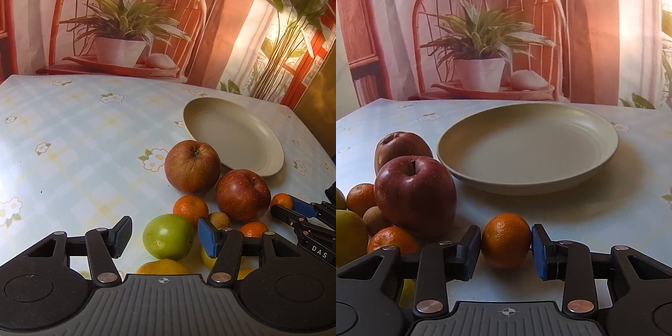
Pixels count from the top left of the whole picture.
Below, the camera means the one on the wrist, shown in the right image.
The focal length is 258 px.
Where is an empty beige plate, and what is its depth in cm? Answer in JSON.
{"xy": [600, 140], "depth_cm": 27.2}
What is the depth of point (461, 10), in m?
0.511
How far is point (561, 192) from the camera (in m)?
0.225
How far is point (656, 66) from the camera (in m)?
0.440
